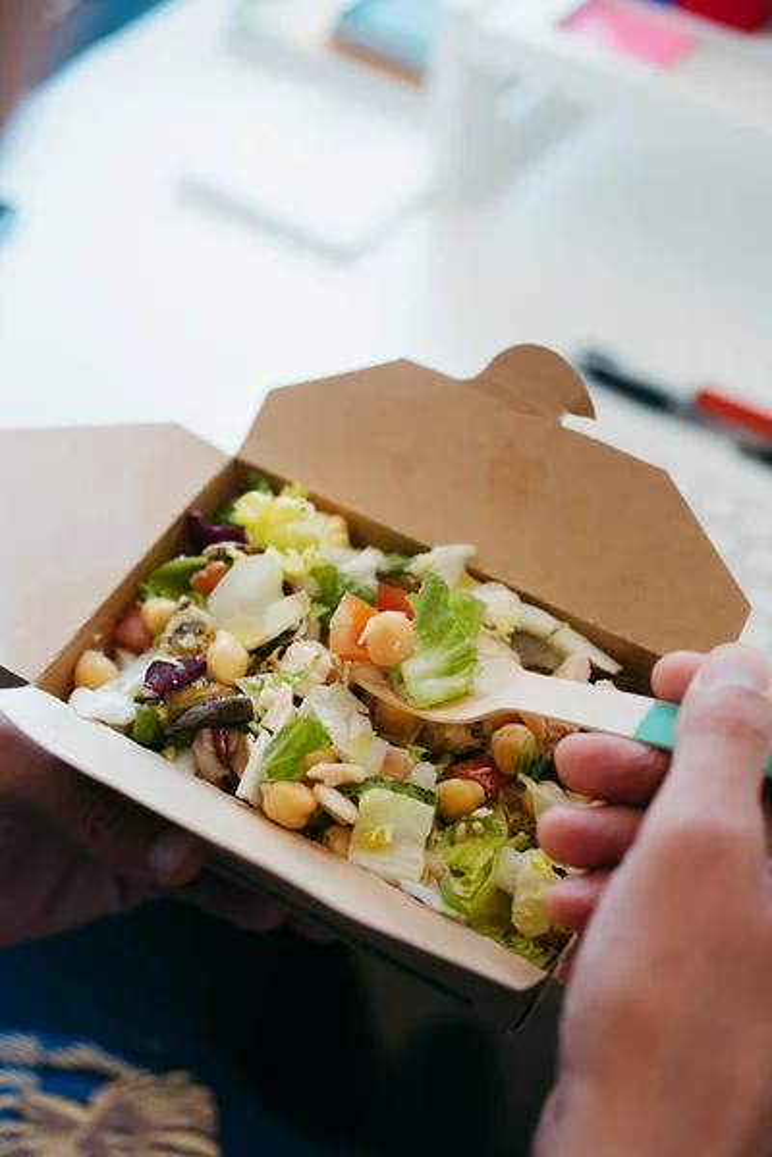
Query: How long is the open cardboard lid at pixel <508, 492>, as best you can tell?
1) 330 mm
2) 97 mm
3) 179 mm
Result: 3)
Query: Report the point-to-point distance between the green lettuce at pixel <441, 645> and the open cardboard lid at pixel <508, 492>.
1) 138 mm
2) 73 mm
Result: 2)
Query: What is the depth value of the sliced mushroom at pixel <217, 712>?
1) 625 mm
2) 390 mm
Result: 1)
